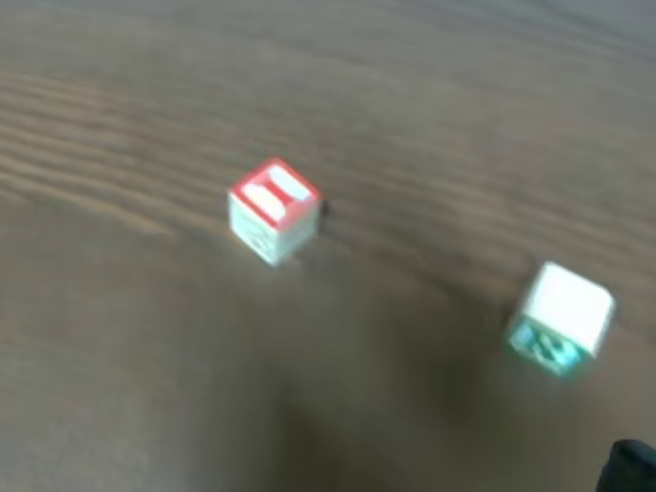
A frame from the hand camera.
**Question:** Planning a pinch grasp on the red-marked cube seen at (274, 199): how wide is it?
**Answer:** 0.040 meters.

